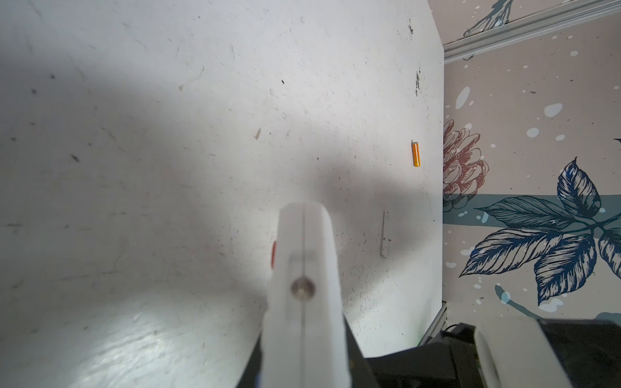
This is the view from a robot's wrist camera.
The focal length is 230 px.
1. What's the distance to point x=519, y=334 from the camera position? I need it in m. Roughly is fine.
That's 0.10 metres.
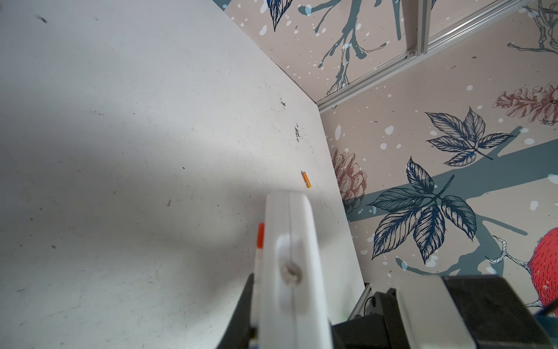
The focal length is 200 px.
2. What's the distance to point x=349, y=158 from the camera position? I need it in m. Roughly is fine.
That's 0.84 metres.
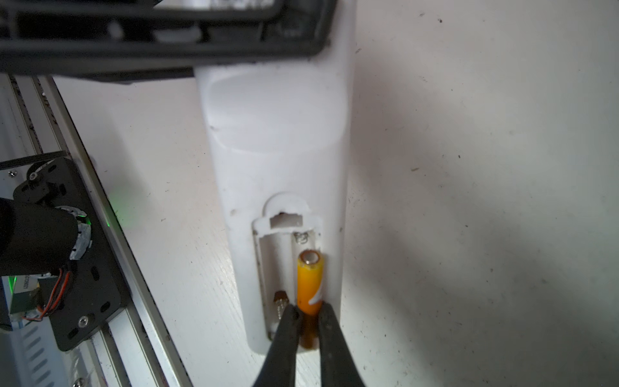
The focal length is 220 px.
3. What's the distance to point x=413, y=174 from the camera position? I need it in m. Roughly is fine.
That's 0.22 metres.
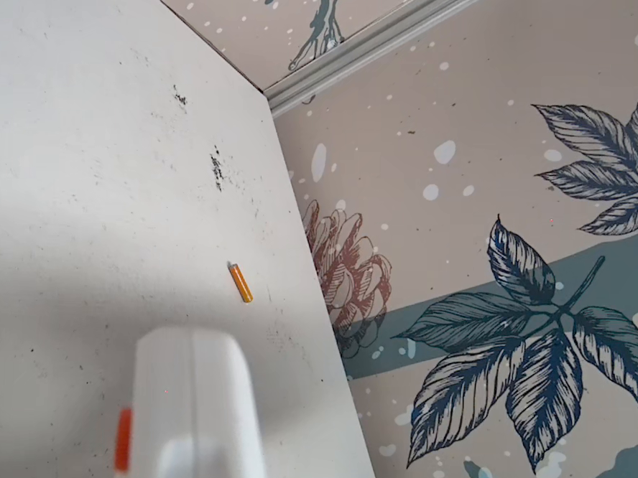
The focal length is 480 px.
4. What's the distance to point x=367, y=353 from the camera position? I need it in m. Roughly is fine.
That's 0.86 metres.
